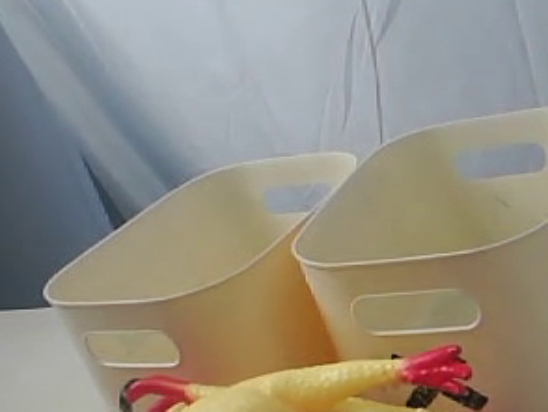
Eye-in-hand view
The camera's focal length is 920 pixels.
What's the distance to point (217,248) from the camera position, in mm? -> It's about 825 mm away.
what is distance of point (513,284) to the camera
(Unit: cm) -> Roughly 50.6 cm from the viewpoint.
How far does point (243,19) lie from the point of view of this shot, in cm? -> 95.5 cm.
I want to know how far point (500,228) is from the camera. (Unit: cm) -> Point (500,228) sits about 74.5 cm away.
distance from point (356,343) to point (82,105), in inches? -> 29.3 in
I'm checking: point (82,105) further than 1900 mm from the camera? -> No.
